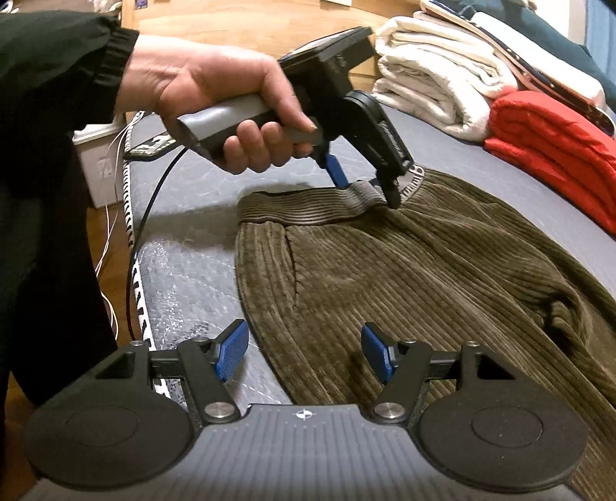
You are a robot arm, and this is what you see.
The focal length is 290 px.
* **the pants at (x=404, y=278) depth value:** 237mm
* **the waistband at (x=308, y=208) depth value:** 299mm
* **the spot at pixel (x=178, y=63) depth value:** 165mm
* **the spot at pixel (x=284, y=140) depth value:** 211mm
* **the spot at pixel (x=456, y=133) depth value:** 771mm
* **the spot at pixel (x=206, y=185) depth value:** 365mm
